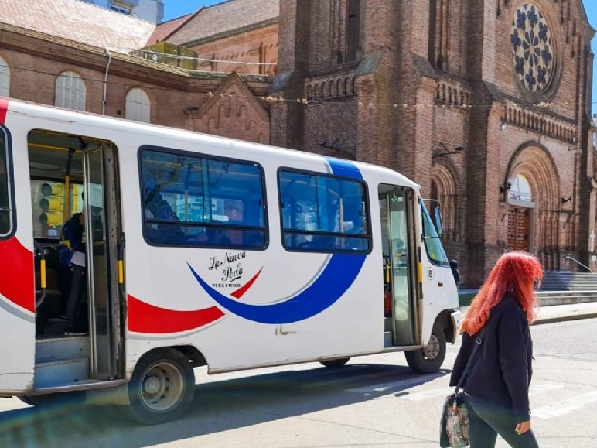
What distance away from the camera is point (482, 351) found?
4.20m

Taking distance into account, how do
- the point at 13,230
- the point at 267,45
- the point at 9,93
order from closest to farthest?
the point at 13,230
the point at 9,93
the point at 267,45

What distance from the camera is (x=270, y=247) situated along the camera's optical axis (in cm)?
830

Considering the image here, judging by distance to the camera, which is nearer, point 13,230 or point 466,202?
point 13,230

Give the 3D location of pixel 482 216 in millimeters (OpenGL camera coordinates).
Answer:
(6670, 281, -26503)

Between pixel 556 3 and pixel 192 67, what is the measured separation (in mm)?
16305

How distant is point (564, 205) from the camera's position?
104 feet

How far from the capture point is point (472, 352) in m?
4.31

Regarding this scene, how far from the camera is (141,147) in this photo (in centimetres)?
727

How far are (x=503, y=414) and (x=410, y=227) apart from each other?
6400 mm

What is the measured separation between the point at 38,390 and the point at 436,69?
2184 centimetres

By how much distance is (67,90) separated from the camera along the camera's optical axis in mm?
25941

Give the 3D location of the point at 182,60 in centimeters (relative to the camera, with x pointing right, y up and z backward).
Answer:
(-503, 711, -3183)

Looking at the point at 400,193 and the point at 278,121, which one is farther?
the point at 278,121

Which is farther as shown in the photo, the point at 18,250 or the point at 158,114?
the point at 158,114

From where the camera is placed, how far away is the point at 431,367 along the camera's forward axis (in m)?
10.6

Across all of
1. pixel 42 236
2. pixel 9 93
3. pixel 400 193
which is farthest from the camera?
pixel 9 93

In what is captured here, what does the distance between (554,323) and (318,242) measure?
12565 millimetres

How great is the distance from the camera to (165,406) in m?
7.35

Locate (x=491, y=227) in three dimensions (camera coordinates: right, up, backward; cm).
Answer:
(709, -11, -2680)

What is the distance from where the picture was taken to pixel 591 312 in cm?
2149

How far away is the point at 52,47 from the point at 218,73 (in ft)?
20.8

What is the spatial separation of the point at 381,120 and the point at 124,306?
18.1m
